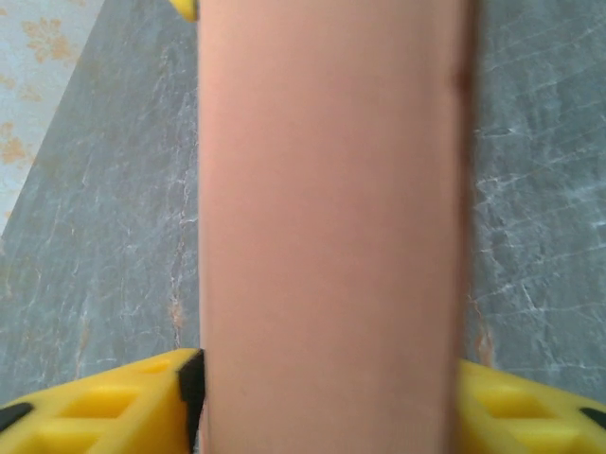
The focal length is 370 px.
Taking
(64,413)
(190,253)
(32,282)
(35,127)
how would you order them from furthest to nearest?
(35,127) > (32,282) > (190,253) > (64,413)

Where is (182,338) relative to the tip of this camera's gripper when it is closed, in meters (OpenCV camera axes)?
(-0.069, 0.030, 0.123)

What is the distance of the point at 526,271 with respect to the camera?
133 mm

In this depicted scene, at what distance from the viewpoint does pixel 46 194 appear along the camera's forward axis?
395 mm

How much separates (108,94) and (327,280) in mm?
412

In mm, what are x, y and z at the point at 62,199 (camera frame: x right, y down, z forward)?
(-235, -29, 369)

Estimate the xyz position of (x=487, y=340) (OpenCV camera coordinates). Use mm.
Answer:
(68, 40, 133)

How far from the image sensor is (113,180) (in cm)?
32.4

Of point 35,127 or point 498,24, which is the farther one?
point 35,127

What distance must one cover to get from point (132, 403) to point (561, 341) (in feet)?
0.422

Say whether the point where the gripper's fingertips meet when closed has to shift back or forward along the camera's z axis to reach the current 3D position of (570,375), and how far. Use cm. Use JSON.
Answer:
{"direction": "forward", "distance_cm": 2.4}

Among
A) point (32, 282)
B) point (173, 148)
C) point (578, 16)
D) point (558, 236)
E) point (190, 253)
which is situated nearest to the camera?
point (558, 236)

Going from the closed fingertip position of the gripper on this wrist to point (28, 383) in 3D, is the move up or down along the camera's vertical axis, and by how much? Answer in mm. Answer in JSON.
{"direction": "down", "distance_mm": 89}

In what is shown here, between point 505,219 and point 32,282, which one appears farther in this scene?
point 32,282

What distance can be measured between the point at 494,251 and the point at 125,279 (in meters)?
0.236

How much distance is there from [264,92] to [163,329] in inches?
7.68

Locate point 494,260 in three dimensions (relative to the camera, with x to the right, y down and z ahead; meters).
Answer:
(0.074, 0.012, 0.140)

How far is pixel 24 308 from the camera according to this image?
0.338 meters

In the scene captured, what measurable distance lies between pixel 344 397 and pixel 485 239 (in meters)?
0.106

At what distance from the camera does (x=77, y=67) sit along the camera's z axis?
1.560ft

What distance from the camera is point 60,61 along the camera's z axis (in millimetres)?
468

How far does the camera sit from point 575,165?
5.32 inches

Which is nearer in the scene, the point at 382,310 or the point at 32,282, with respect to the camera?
the point at 382,310

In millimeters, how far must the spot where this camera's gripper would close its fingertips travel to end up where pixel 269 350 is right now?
31

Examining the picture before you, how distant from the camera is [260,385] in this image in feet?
0.217

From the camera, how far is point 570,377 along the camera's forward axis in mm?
117

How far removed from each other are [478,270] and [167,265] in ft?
0.613
